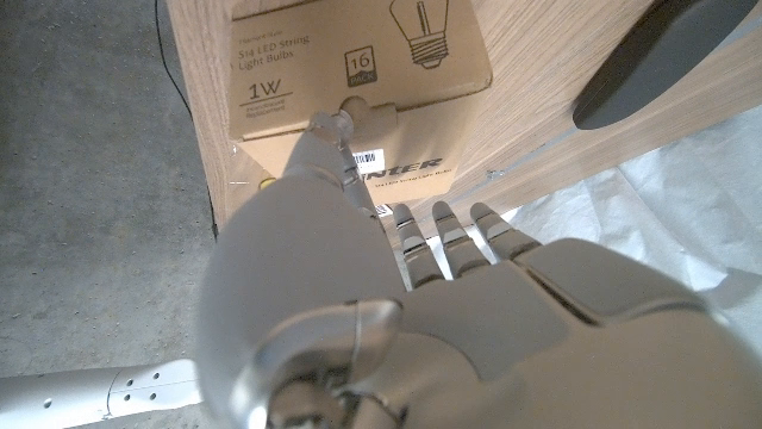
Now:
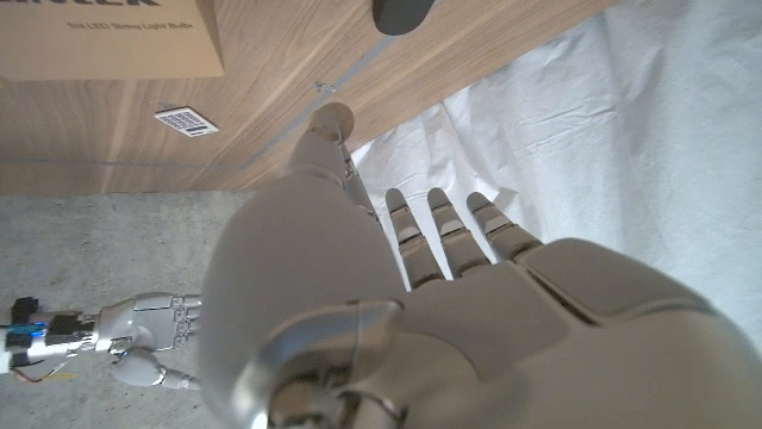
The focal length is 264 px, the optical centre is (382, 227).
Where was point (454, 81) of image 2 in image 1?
[641, 146]
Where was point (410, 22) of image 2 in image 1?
[615, 118]
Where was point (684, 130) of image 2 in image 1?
out of view
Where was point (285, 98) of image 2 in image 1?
[455, 184]
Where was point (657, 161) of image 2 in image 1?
out of view
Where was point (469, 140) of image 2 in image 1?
[666, 208]
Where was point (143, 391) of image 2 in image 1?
hidden
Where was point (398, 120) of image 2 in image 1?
[556, 187]
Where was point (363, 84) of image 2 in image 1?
[533, 164]
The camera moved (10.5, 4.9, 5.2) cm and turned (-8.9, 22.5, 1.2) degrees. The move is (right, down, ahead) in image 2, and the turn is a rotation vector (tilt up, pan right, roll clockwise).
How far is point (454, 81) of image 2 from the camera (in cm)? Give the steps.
Match in image 1: (641, 146)
Lens distortion: small, but non-square pixels can throw off triangulation
Estimated depth ≈ 54.4 cm
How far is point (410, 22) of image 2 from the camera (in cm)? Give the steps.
Match in image 1: (615, 118)
Lens distortion: small, but non-square pixels can throw off triangulation
Estimated depth ≈ 31.3 cm
